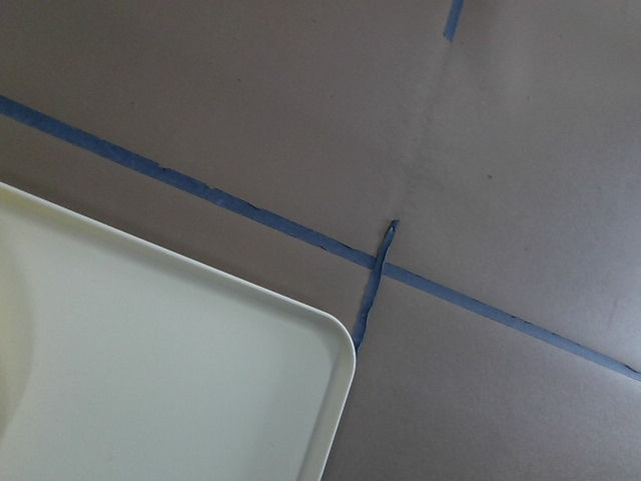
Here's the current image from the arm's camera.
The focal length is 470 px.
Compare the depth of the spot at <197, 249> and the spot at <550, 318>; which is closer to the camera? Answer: spot at <197, 249>
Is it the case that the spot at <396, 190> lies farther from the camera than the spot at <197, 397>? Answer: Yes
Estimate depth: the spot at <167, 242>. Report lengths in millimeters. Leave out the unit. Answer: 289
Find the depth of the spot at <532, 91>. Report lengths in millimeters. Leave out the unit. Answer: 431
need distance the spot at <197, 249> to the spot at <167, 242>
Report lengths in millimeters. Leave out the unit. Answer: 19
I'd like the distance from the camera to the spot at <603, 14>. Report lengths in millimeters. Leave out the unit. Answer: 486
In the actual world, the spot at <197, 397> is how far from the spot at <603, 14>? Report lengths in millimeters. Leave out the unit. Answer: 539
